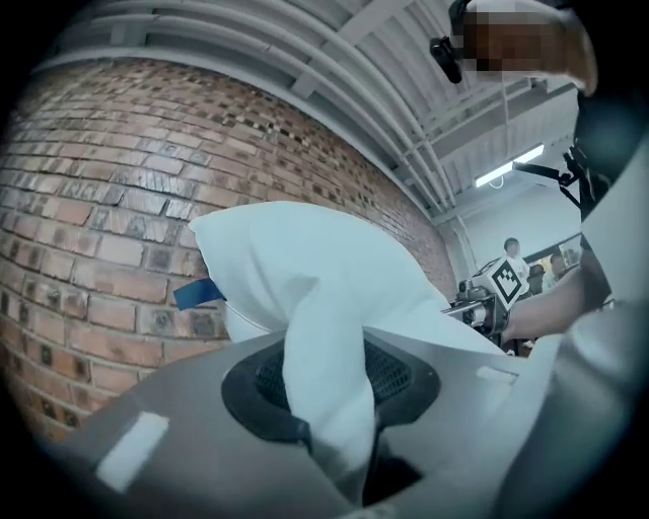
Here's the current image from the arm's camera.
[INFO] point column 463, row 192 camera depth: 229.6 cm
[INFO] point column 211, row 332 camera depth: 24.1 cm
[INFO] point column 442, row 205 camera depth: 222.0 cm
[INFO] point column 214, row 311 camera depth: 25.9 cm
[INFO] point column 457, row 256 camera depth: 267.2 cm
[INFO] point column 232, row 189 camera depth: 36.3 cm
